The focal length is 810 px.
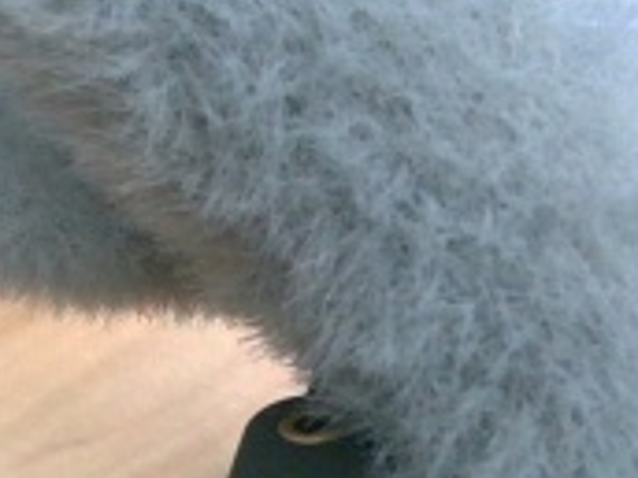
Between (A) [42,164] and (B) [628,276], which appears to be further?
(A) [42,164]

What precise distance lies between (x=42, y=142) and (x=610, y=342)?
5.8 cm

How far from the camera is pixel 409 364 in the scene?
0.069 meters

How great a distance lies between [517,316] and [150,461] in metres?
0.206

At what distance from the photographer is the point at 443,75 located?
0.220 ft

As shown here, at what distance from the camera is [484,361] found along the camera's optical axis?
0.068m

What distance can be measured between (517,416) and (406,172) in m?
0.023

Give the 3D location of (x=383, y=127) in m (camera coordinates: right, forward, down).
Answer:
(0.006, 0.067, -0.009)

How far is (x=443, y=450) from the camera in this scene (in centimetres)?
6.9

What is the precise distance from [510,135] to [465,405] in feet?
0.077

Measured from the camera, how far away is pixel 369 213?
68mm

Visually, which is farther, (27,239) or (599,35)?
(27,239)

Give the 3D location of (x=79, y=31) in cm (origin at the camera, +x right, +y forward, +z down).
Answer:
(-1.9, 6.8, -1.7)

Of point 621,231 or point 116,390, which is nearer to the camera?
point 621,231

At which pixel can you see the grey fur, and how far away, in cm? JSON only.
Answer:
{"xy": [383, 201], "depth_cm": 6.8}

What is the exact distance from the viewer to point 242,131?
69 millimetres

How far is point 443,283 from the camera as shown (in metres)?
0.068

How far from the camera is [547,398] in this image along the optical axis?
0.067 metres
